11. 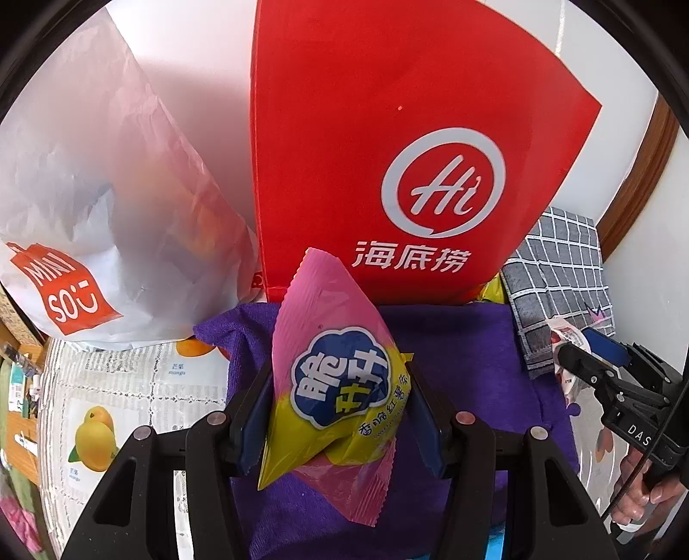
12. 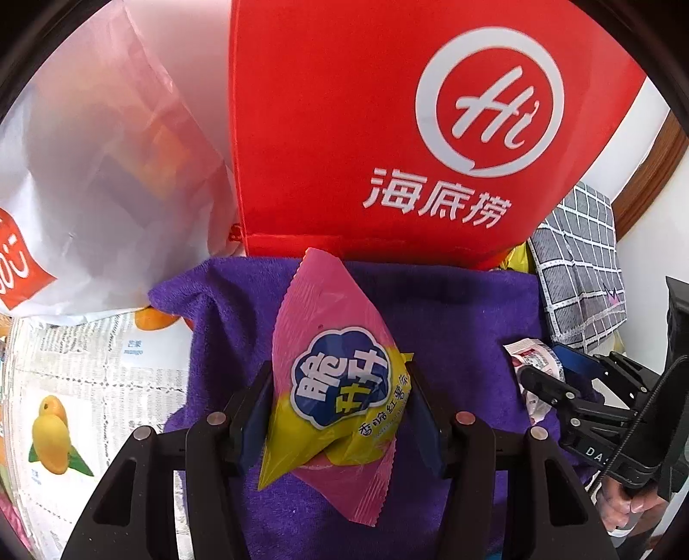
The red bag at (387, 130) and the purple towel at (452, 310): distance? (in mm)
I get 148 millimetres.

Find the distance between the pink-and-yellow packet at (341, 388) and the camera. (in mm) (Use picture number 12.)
Around 79 millimetres.

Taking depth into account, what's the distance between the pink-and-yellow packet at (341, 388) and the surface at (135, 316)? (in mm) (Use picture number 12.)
~163 millimetres

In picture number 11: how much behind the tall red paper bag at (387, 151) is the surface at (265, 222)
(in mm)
Something like 31 millimetres.

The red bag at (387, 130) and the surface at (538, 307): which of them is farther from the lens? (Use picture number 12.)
I'd go with the surface at (538, 307).

